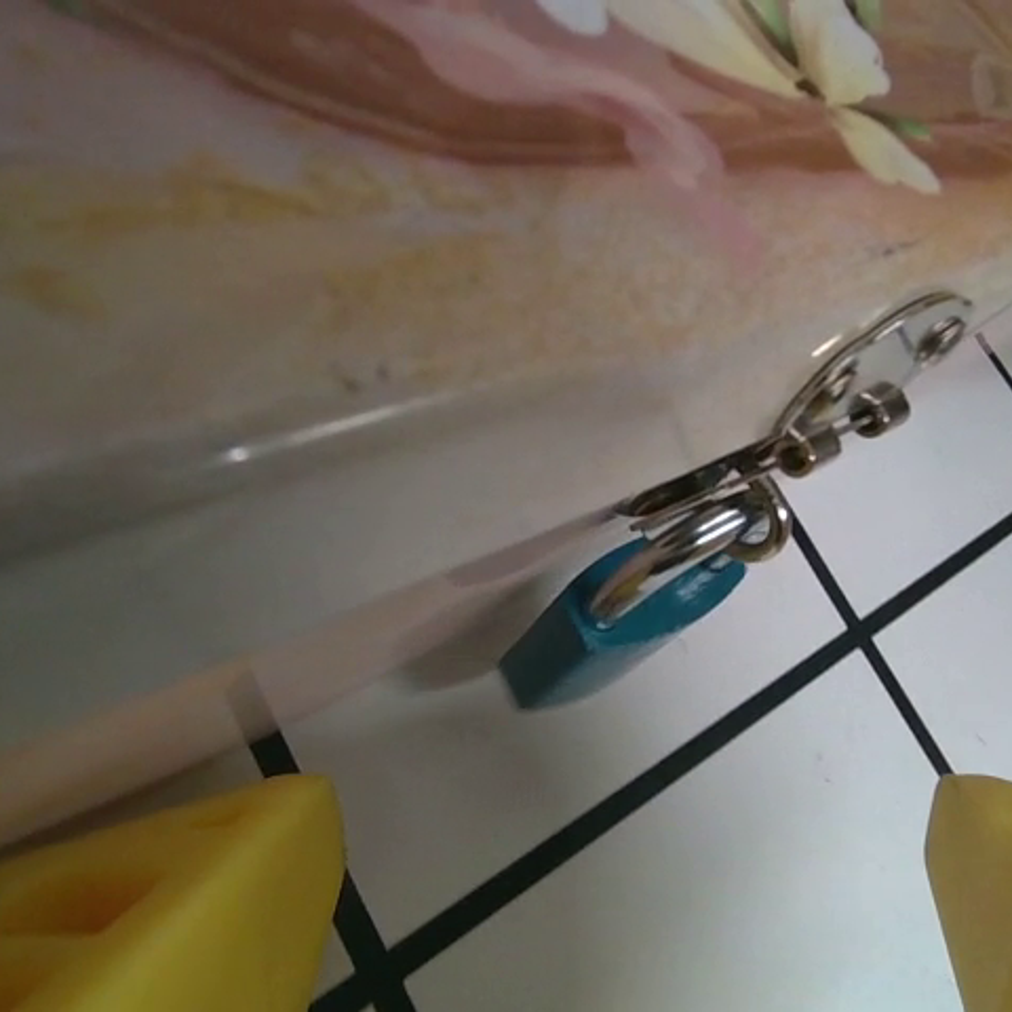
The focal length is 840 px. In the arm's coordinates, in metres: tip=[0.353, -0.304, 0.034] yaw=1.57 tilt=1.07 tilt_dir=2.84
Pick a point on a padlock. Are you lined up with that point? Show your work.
Padlock: pixel (629, 620)
Where the gripper would land if it went straight down: (546, 844)
Error right in the image ≈ -0.006 m (as if seen from straight overhead; perspective puts the point's pixel right of the landing spot)
Error up in the image ≈ 0.018 m
Image right, in the arm's axes = (cos(yaw), sin(yaw)) = (cos(1.57), sin(1.57)) = (0.001, 1.000)
Image up, in the arm's axes = (-sin(yaw), cos(yaw)) = (-1.000, 0.001)
Move = error right * image right + error up * image up = -0.006 * (0.001, 1.000) + 0.018 * (-1.000, 0.001) = (-0.018, -0.006) m
Target = tip + move = (0.353, -0.304) + (-0.018, -0.006) = (0.335, -0.310) m
Length of the move = sqrt((-0.018)^2 + (-0.006)^2) = 0.019 m
Lined up (within 0.02 m)? 0.019 < 0.02, so yes
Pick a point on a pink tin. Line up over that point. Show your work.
Pink tin: pixel (374, 254)
Where the gripper would land if it went straight down: (546, 844)
Error right in the image ≈ -0.045 m
Error up in the image ≈ 0.009 m
Image right, in the arm's axes = (cos(yaw), sin(yaw)) = (cos(1.57), sin(1.57)) = (0.001, 1.000)
Image up, in the arm's axes = (-sin(yaw), cos(yaw)) = (-1.000, 0.001)
Move = error right * image right + error up * image up = -0.045 * (0.001, 1.000) + 0.009 * (-1.000, 0.001) = (-0.009, -0.045) m
Target = tip + move = (0.353, -0.304) + (-0.009, -0.045) = (0.344, -0.349) m
Length of the move = sqrt((-0.009)^2 + (-0.045)^2) = 0.046 m
Lined up already (within 0.02 m)? 0.046 >= 0.02, so no
